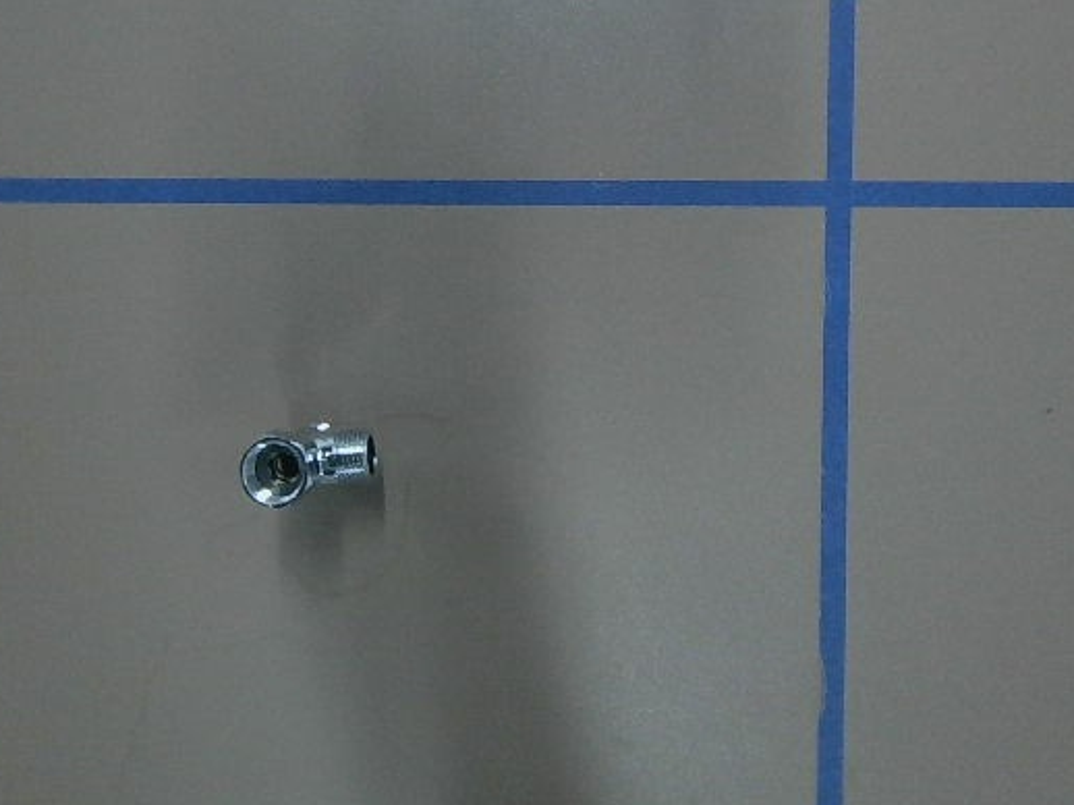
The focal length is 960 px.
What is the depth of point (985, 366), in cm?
37.4
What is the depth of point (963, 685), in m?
0.375
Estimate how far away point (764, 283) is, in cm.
37.8
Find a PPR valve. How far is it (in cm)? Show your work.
Position in the image: (287, 465)
Edges: (242, 480), (373, 441)
Span in pixels = √((373 − 242)² + (480 − 441)²) = 137 px
Physical span ≈ 4.8 cm
Distance = focal length × physical span ÷ span in pixels = 960 × 4.8 ÷ 137 = 33.6 cm
